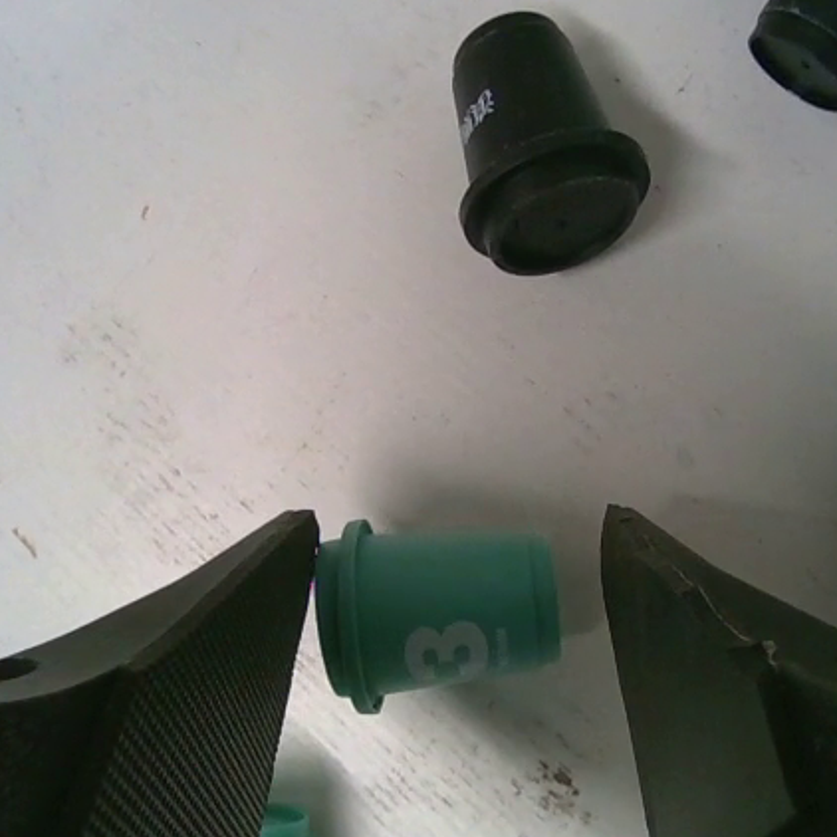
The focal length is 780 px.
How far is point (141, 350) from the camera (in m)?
0.188
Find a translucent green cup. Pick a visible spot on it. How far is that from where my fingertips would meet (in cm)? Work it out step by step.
Where the fingertips would meet: pixel (428, 533), depth: about 14.9 cm
Translucent green cup: pixel (419, 611), depth: about 14.0 cm
Forward = object depth - fingertip depth = 14.0 - 14.9 = -0.9 cm
Right of the fingertips: about -0.1 cm
Down from the fingertips: about 1.3 cm
Distance = sqrt(forward^2 + right^2 + down^2) = sqrt((-0.9)^2 + (-0.1)^2 + 1.3^2) = 1.6 cm
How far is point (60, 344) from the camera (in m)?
0.193
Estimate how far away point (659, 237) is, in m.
0.162
